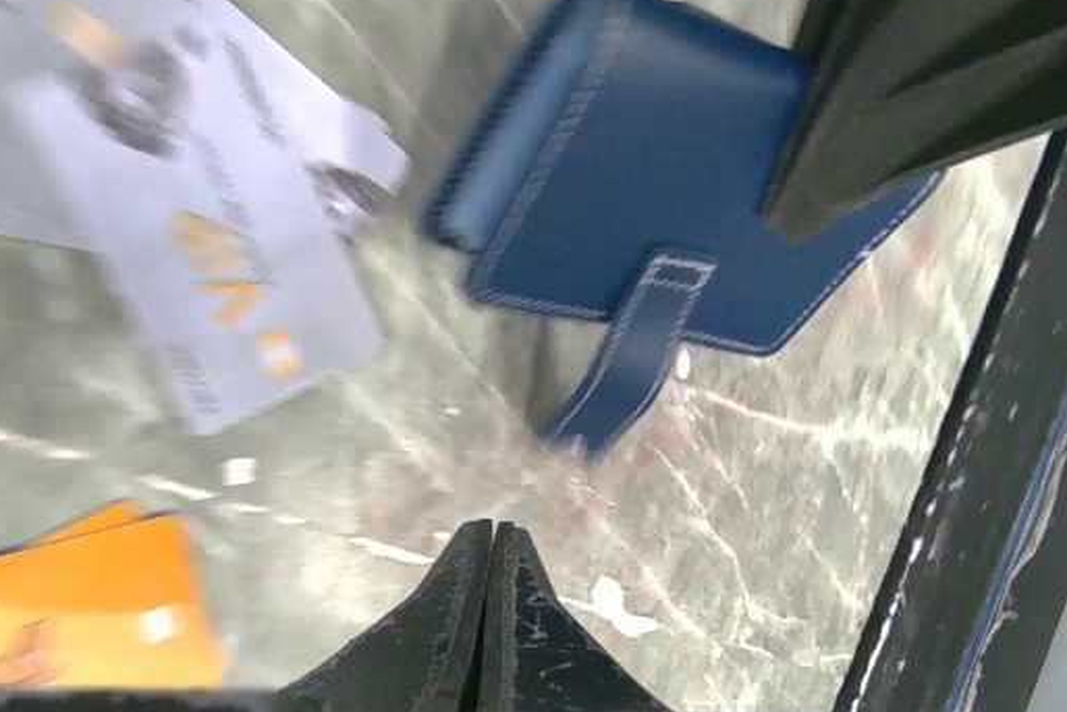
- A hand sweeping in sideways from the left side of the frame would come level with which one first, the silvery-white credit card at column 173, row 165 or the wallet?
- The silvery-white credit card
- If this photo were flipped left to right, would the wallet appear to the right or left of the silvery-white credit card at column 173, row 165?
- Left
